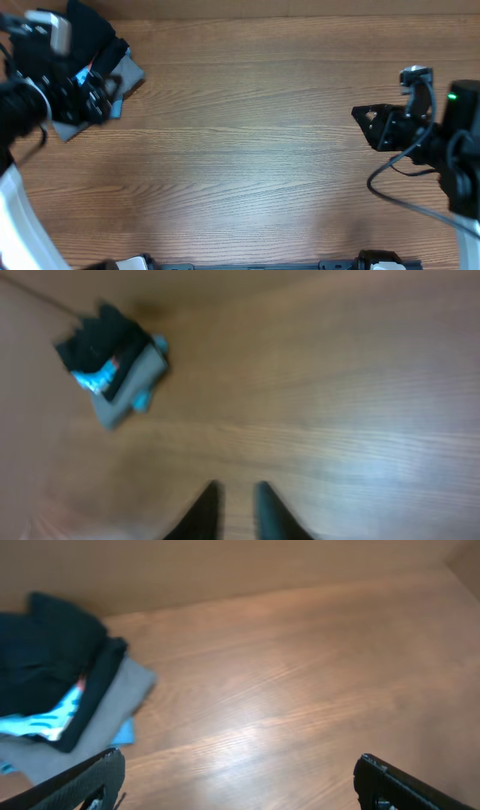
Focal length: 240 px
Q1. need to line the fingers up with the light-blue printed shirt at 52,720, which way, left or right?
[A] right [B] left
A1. [B]

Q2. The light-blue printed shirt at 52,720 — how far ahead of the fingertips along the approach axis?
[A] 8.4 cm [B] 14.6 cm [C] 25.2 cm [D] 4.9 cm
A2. [C]

